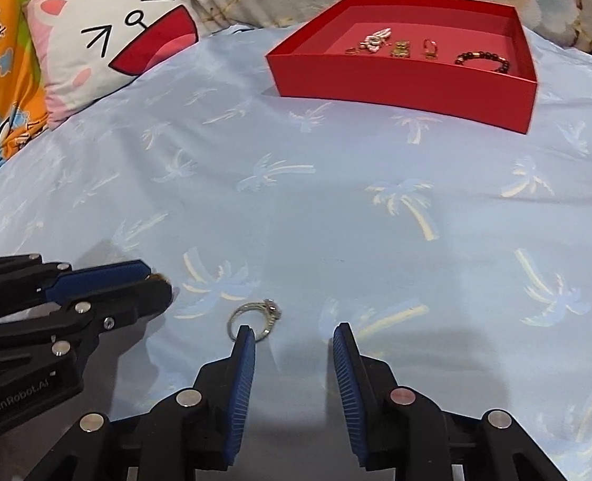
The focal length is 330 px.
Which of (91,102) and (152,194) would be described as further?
(91,102)

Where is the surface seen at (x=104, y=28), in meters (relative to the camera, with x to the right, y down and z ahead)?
(-0.353, -0.401, 0.433)

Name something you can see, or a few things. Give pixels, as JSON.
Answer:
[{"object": "silver ring", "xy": [254, 316]}]

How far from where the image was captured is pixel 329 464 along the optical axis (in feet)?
0.32

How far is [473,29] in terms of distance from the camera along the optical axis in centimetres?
32.9

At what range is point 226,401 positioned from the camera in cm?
7.7

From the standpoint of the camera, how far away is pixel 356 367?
0.09 m

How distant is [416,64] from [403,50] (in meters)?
0.13

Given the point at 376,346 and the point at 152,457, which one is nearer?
the point at 152,457

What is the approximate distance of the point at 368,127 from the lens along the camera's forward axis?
24.0 cm

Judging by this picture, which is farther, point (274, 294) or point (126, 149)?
point (126, 149)

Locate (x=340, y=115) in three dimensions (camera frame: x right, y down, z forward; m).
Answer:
(0.037, -0.106, 0.261)

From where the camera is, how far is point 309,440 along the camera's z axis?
0.10m

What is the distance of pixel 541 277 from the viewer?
12.9 cm

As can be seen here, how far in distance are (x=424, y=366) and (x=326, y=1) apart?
59.9 cm

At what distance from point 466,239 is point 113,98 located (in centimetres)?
57.6

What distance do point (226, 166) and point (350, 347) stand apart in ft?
0.57

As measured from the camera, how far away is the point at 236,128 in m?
0.28
